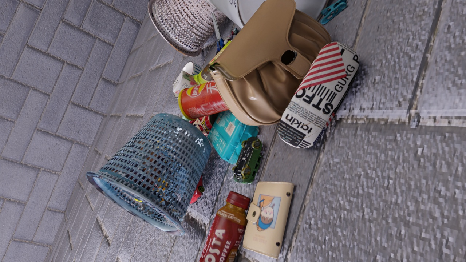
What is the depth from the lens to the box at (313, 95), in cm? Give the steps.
Opposite edges: (348, 46), (291, 145)
Real span parallel to the image plane ≈ 17.5 cm
Span in pixels = √((348 − 291)² + (145 − 46)²) = 114 px
Focal length ≈ 330 px
Distance from the camera = focal length × real span / span in pixels = 330 × 17.5 / 114 = 50.7 cm
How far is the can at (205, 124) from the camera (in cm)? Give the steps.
Opposite edges: (218, 113), (202, 132)
Real span parallel to the image plane ≈ 6.2 cm
Span in pixels = √((218 − 202)² + (132 − 113)²) = 25 px
Distance from the camera = focal length × real span / span in pixels = 330 × 6.2 / 25 = 81.8 cm
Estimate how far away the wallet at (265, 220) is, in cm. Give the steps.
Opposite edges: (275, 181), (259, 253)
Real span parallel to the image plane ≈ 11.9 cm
Span in pixels = √((275 − 259)² + (253 − 181)²) = 74 px
Distance from the camera = focal length × real span / span in pixels = 330 × 11.9 / 74 = 53.1 cm
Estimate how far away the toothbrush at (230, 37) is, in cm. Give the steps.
Opposite edges: (238, 28), (224, 43)
Real span parallel to the image plane ≈ 5.2 cm
Span in pixels = √((238 − 224)² + (43 − 28)²) = 21 px
Distance from the camera = focal length × real span / span in pixels = 330 × 5.2 / 21 = 81.7 cm
